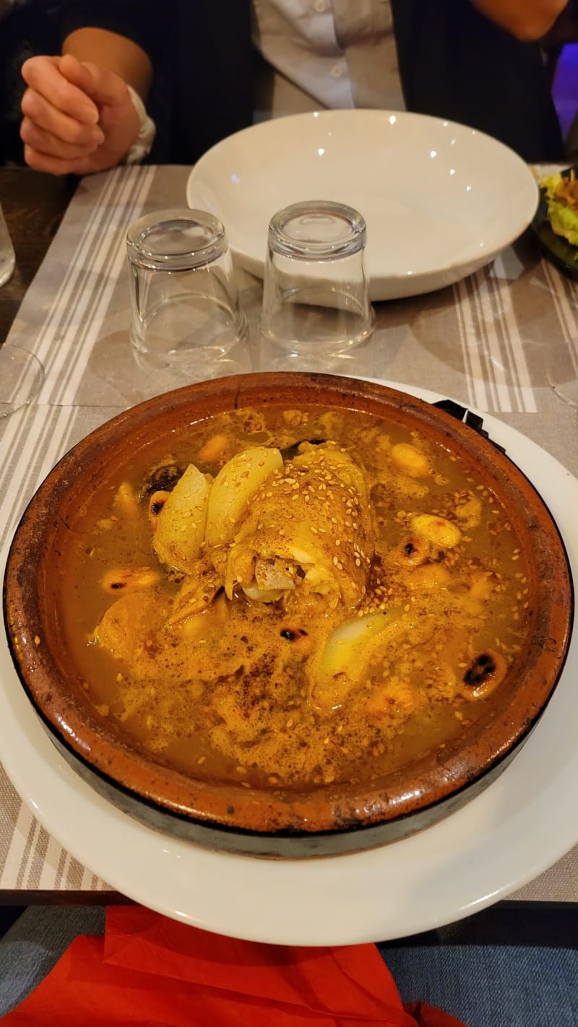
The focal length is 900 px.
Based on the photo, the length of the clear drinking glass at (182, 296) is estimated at four inches.
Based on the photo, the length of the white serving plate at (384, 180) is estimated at nine inches.
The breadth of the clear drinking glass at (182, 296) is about two inches.
